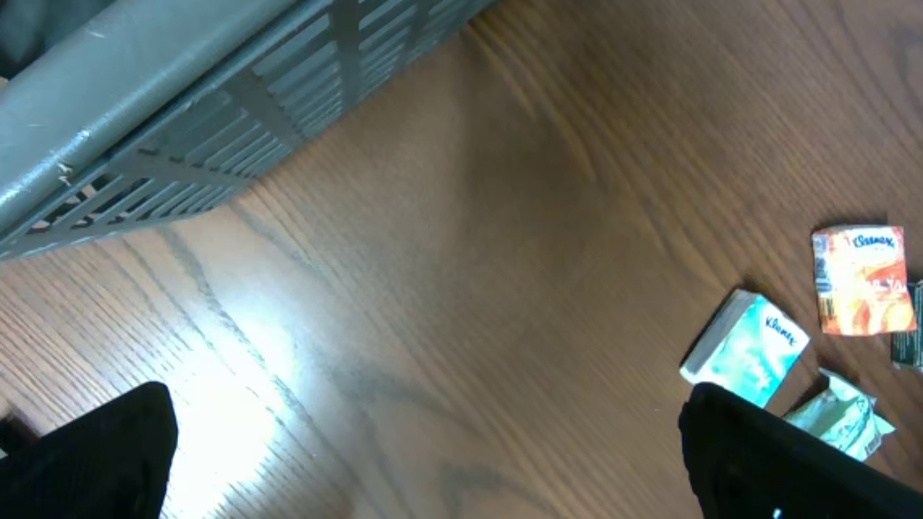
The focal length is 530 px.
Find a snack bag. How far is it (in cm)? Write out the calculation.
Location: (860, 251)
Endpoints: (856, 227), (869, 333)
Apparent span = √((869 - 856)² + (333 - 227)²) = 107 px
Real span ≈ 7.3 cm
Depth = focal length · real span / apparent span = 530 · 7.3 / 107 = 36.2 cm
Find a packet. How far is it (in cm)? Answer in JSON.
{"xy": [838, 419], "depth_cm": 37.2}
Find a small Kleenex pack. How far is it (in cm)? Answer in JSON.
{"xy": [752, 341], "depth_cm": 34.7}
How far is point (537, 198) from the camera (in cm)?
36.6
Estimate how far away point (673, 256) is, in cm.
37.4
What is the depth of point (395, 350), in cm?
35.6
